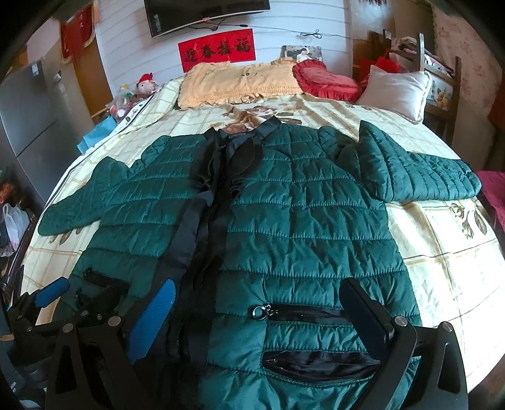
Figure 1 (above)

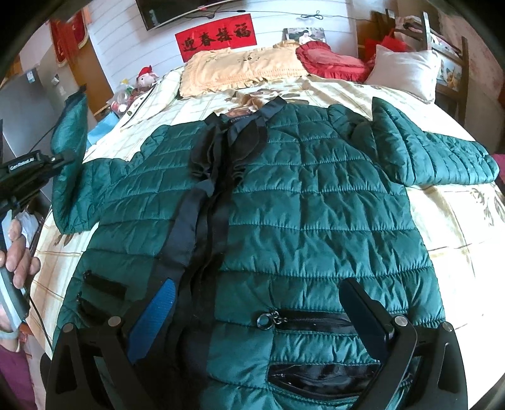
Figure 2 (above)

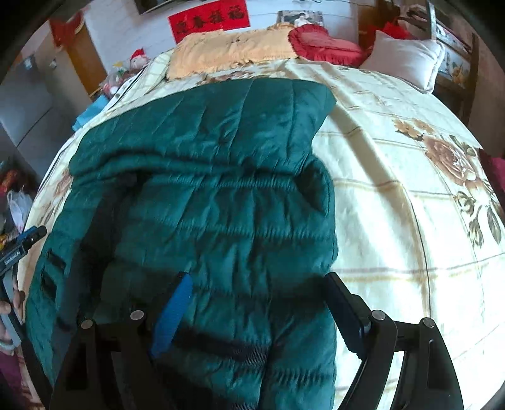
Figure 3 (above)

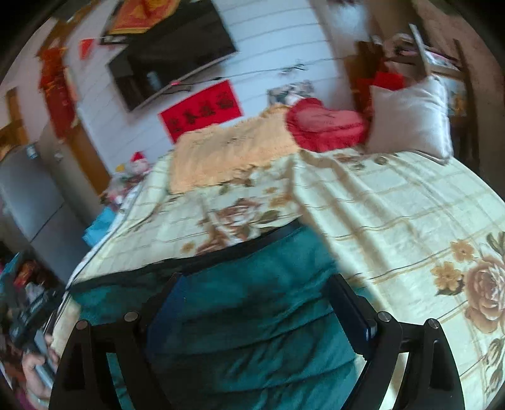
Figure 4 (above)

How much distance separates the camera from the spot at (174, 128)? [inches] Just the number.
41.2
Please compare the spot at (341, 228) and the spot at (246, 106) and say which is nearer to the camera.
spot at (341, 228)
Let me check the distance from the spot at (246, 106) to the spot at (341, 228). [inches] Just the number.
37.3
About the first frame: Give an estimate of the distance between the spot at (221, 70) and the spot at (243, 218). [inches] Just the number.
42.8
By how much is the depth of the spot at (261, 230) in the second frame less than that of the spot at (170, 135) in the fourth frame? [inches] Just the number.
35.3
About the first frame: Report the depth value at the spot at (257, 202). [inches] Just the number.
9.7
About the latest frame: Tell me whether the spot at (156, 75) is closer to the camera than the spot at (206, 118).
Yes
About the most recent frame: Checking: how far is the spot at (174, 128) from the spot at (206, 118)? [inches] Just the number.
8.7
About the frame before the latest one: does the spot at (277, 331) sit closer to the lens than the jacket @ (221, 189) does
Yes
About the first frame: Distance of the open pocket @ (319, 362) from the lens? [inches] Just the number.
4.8
